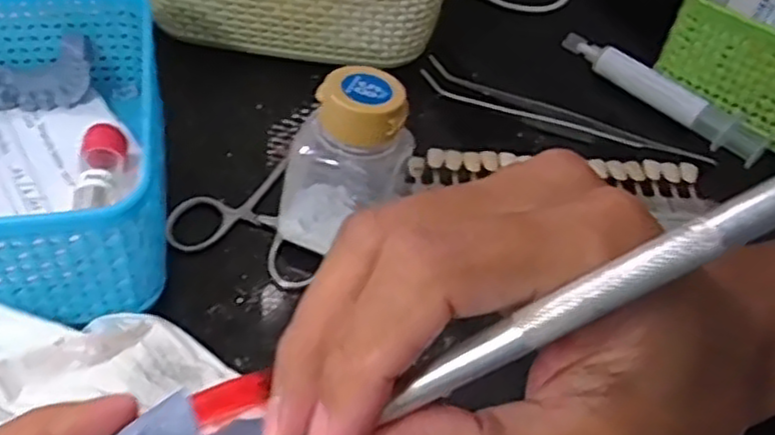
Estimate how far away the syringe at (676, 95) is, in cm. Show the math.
Edge pixels: (569, 33), (760, 158)
Physical span ≈ 13.1 cm
Apparent span = √((760 - 569)² + (158 - 33)²) = 228 px
Focal length ≈ 710 px
Depth = focal length × physical span / apparent span = 710 × 13.1 / 228 = 40.8 cm
